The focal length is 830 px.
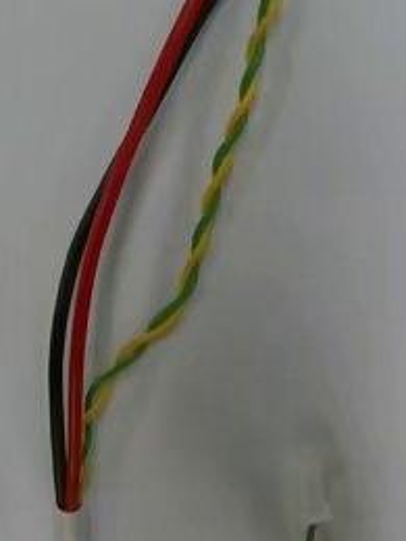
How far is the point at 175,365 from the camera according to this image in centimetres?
11.4

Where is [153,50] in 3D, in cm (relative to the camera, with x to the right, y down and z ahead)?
(-0.6, -2.7, 10.5)

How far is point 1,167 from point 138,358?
0.102ft

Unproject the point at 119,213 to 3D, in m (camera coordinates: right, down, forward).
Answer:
(-0.011, -0.007, 0.110)

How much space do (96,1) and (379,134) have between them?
3.8cm

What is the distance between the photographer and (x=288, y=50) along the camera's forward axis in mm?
102

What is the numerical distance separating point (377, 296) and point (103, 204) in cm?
3.7

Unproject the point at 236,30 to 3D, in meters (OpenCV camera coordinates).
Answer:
(0.004, -0.029, 0.103)

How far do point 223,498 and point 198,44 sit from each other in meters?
0.06

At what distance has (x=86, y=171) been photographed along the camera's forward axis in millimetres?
110

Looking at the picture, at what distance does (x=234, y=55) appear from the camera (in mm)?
104

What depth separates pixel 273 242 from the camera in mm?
108

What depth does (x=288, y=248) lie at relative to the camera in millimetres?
108

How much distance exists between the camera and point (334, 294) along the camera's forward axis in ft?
0.35

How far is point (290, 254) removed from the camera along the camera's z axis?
0.11m

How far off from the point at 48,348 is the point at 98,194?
23 mm

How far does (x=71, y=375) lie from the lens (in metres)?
0.11
